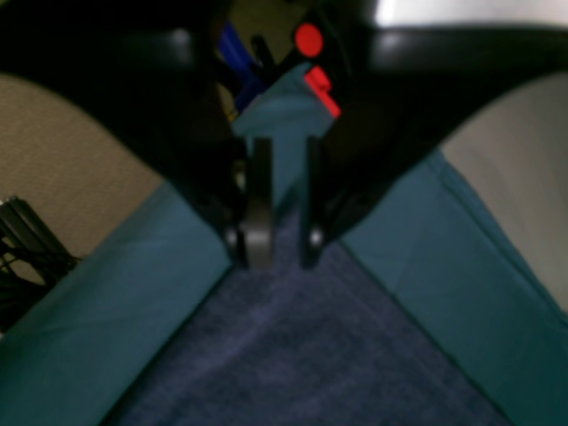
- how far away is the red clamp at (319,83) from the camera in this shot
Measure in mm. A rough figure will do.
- 249 mm
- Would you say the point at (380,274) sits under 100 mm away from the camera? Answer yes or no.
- no
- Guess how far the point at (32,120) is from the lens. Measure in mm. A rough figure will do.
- 770 mm
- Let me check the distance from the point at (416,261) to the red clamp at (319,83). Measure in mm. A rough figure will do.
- 187 mm
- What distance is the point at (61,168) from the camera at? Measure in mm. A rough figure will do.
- 783 mm
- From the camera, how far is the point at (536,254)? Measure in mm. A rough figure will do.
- 411 mm
